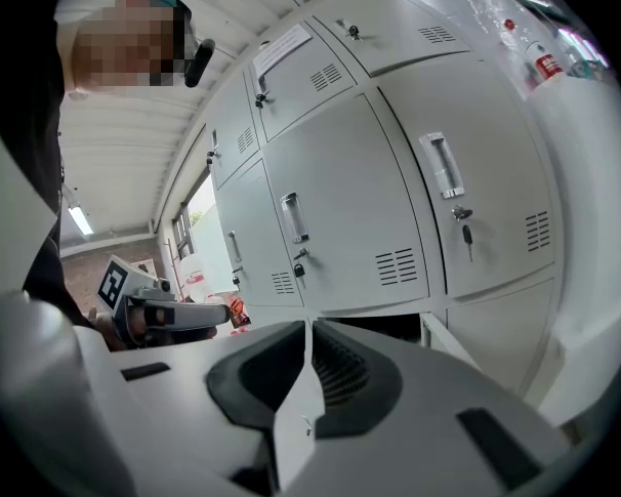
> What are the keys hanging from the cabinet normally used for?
Locking and unlocking the doors
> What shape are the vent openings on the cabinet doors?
They are narrow, elongated slots arranged in groups.
> How far off is the handle located at [295, 216] from whoever took this picture? Tell me briefly.
33.0 cm or so.
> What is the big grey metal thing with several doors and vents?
It is a metal locker cabinet.
> What is the distance between the handle located at [295, 216] and the spot at pixel [347, 316], measured point to point? Tell me briefly.
My estimate is 25.3 cm.
> From where this photo was taken, how far away is the spot at pixel [253, 164]? Tell me briefly.
Somewhere near 39.6 cm.
